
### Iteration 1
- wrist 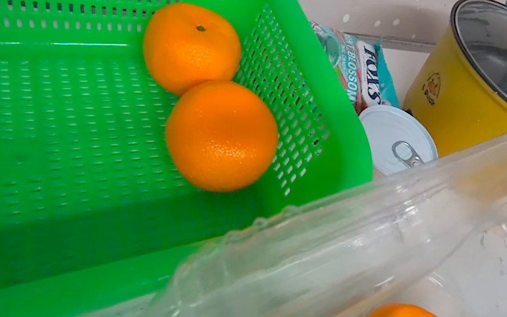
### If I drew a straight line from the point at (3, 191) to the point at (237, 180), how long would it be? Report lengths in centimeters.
About 13.8 centimeters

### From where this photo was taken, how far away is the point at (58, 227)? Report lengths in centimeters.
About 28.9 centimeters


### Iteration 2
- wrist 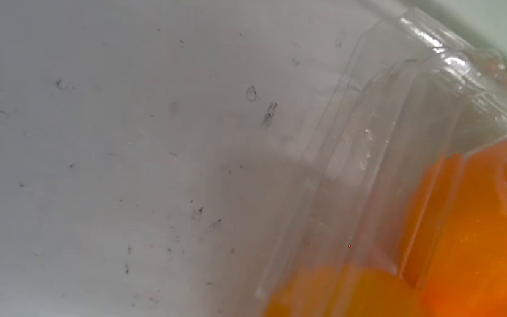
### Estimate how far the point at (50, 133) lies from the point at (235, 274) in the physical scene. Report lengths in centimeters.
About 7.8 centimeters

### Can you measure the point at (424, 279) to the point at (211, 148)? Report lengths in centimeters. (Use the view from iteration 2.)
About 9.2 centimeters

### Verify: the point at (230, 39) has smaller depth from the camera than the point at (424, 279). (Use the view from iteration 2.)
No


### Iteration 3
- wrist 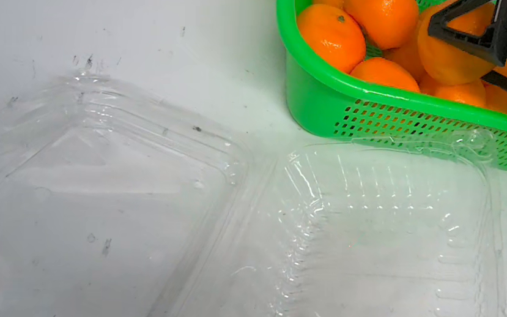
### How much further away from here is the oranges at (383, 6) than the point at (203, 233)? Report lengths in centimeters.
About 5.6 centimeters

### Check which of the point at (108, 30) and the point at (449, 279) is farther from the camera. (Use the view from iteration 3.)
The point at (108, 30)

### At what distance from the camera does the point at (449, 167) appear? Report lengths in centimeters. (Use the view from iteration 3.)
About 39.5 centimeters

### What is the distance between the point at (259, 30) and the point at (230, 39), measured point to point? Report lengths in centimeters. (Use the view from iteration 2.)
About 1.2 centimeters

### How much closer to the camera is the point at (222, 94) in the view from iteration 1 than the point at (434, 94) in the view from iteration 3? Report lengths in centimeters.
6.2 centimeters

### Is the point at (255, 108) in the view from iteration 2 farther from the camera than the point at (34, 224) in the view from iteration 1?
No

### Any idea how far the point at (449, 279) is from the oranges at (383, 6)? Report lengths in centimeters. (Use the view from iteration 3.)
About 23.4 centimeters

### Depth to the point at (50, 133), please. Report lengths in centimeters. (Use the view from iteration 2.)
About 15.9 centimeters

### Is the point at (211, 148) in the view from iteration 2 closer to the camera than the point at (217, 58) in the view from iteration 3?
Yes

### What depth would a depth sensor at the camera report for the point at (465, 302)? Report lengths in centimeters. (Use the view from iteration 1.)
About 32.0 centimeters

